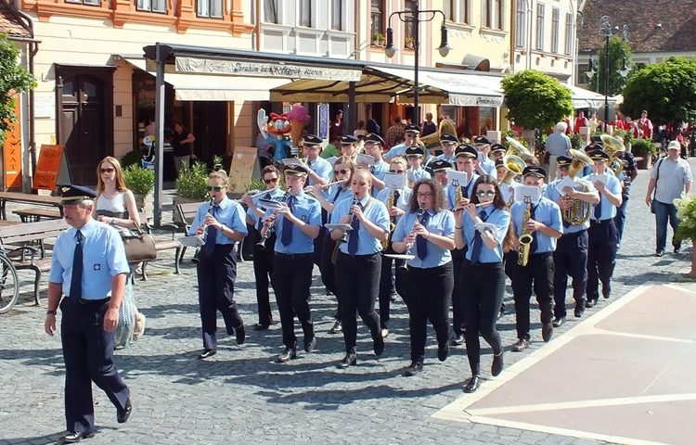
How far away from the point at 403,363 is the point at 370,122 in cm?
1781

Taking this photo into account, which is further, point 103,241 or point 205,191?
point 205,191

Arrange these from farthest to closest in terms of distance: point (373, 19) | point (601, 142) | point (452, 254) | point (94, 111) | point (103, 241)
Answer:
point (373, 19)
point (94, 111)
point (601, 142)
point (452, 254)
point (103, 241)

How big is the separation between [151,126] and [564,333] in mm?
15350

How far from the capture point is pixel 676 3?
7056 cm

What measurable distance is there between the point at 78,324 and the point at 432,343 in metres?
4.02

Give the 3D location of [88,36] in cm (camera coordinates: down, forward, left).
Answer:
(-397, 2214, 553)

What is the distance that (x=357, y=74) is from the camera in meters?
21.0

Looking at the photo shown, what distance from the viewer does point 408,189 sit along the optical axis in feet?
35.2

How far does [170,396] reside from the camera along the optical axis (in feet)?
26.3

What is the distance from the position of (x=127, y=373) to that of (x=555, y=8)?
42.2 m

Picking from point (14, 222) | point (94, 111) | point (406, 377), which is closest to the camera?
point (406, 377)

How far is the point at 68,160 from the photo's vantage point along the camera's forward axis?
2198 centimetres

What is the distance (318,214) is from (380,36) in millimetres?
23346

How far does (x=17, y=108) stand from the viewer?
67.6 feet

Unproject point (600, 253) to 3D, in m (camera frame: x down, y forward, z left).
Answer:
(0.35, 11.76, -2.87)

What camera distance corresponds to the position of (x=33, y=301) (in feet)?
37.6

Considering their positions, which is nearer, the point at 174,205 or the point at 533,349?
the point at 533,349

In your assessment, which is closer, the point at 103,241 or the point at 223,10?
the point at 103,241

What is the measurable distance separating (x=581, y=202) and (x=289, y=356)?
3708 mm

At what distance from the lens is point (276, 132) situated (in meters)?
21.2

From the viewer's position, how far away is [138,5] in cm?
2336

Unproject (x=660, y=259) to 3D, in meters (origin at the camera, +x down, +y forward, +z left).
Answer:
(0.54, 15.34, -4.61)
